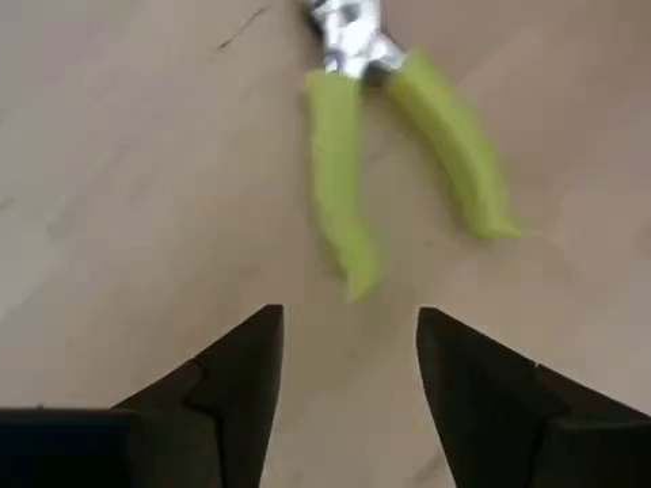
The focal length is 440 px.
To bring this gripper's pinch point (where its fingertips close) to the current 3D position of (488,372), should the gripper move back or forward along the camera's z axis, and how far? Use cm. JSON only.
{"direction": "back", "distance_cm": 3.7}

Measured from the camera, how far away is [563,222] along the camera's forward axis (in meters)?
0.182

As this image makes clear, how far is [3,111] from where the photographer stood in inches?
5.45

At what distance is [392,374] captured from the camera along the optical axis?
166 millimetres

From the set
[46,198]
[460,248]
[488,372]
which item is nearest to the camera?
[488,372]

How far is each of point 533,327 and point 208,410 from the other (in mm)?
157

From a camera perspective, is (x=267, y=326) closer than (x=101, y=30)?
Yes

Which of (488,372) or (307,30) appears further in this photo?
(307,30)

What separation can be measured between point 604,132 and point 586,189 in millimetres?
26

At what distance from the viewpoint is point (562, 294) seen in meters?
0.182

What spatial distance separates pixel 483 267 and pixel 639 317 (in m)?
0.076

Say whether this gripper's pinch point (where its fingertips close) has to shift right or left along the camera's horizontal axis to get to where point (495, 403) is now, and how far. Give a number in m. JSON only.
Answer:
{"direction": "right", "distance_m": 0.021}

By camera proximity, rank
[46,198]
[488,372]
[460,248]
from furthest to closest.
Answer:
[460,248], [46,198], [488,372]

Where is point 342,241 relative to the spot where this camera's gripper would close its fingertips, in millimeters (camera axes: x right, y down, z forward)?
(0, -21, 40)

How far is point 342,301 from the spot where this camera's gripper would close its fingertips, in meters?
0.052

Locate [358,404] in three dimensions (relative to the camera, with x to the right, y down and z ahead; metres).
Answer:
(0.012, 0.060, 0.163)

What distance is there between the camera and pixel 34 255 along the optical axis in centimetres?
14.0

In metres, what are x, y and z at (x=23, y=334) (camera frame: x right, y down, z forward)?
(-0.099, 0.030, 0.139)

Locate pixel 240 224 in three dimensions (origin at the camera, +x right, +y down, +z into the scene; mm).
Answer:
(-30, -7, 154)

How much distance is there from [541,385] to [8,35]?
0.179m

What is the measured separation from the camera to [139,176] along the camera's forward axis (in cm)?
14.7

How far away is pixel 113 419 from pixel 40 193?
13.5 centimetres

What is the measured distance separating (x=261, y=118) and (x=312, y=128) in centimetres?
1.9

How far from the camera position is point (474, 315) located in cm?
17.3

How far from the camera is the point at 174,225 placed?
15.0 cm

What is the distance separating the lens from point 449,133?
0.512ft

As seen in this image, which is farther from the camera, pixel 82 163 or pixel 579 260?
pixel 579 260
